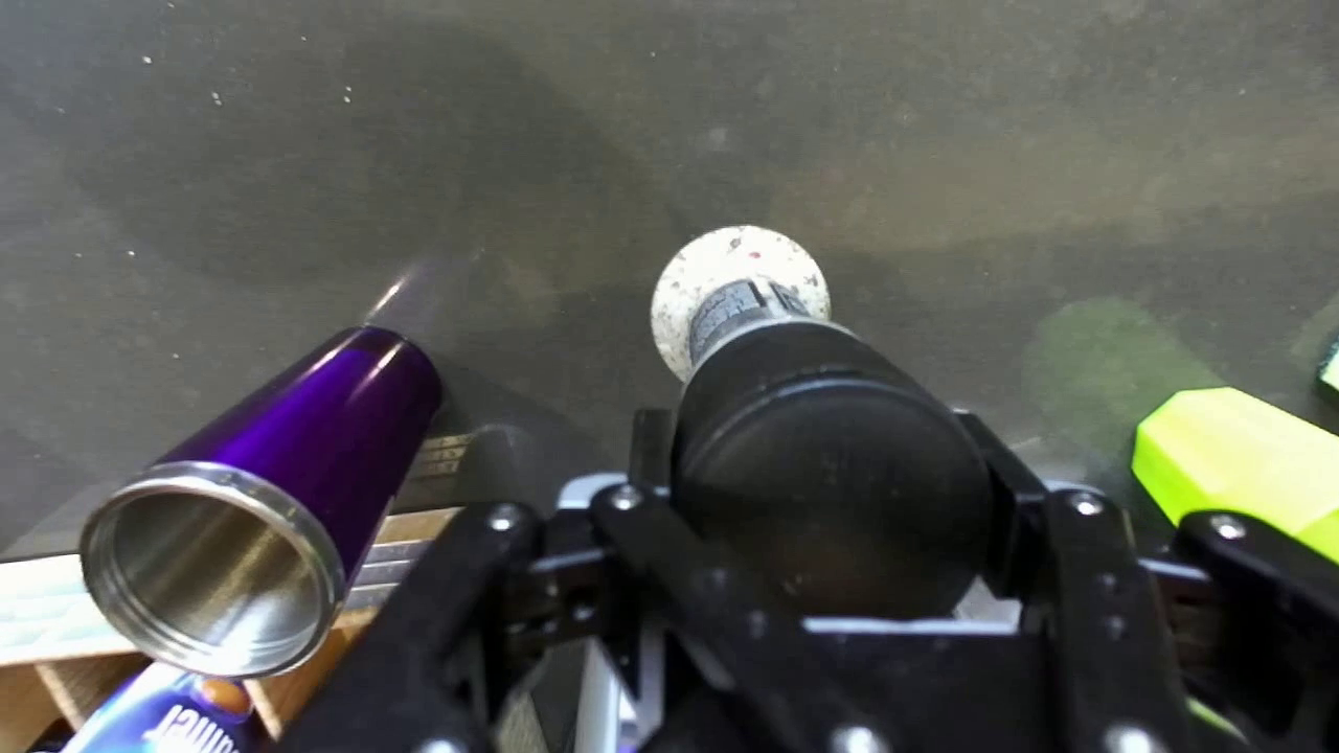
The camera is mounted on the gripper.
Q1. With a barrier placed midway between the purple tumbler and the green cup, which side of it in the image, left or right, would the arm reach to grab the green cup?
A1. Right.

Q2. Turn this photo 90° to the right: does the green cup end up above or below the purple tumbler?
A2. Below.

